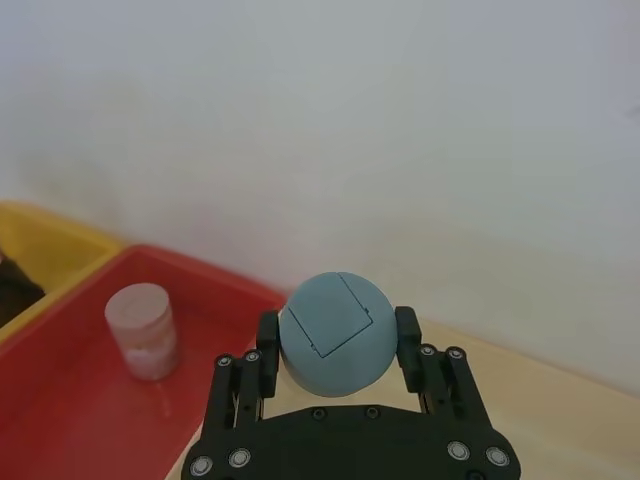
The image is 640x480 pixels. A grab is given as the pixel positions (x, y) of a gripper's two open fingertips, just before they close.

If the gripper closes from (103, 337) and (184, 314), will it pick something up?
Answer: Yes

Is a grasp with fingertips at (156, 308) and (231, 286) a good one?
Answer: No

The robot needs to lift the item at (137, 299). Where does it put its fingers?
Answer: [[101, 343], [185, 312]]

